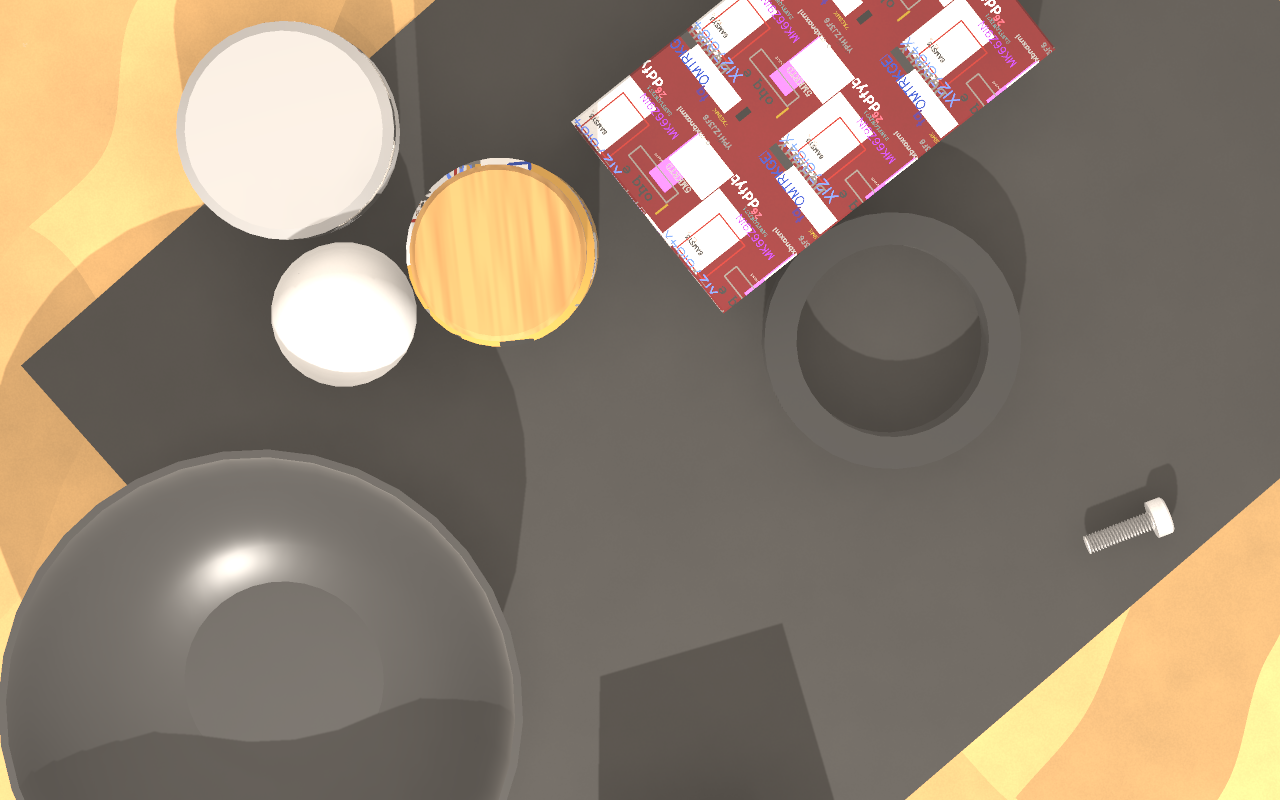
how far away is the bolt near (1133, 527) from the camera in this shot
A) 2.15 m
B) 1.10 m
C) 1.54 m
D) 0.78 m
B)

So how far away from us is the jar near (501, 251) in this picture?
A) 1.74 m
B) 0.55 m
C) 0.98 m
D) 0.31 m
C)

how about the bowl near (260, 646), is it farther than 2 m from the camera
A) Yes
B) No
B)

Can you estimate how far the ball near (343, 314) is from the point at (296, 725)?
A) 0.18 m
B) 0.04 m
C) 0.09 m
A)

i need the depth for the ball near (343, 314)
A) 1.04 m
B) 0.57 m
C) 0.32 m
D) 1.90 m
A)

